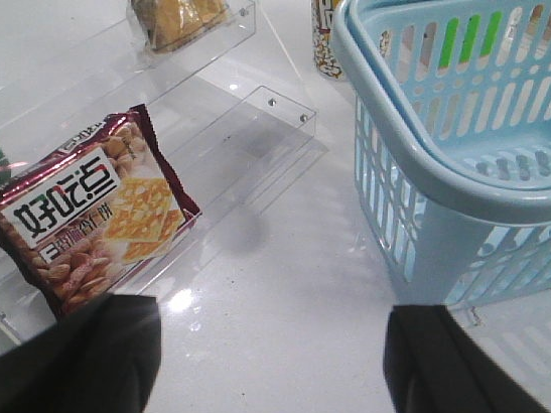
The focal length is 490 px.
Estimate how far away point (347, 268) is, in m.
0.438
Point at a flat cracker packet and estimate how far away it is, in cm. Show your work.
Pixel: (89, 216)
Edge pixels: (17, 264), (166, 161)
Span in pixels = √((166 - 17)² + (264 - 161)²) = 181 px
Real span ≈ 13.6 cm
Distance from the camera = focal length · real span / span in pixels = 490 · 13.6 / 181 = 36.8 cm
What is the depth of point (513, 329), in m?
0.399
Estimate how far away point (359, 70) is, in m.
0.314
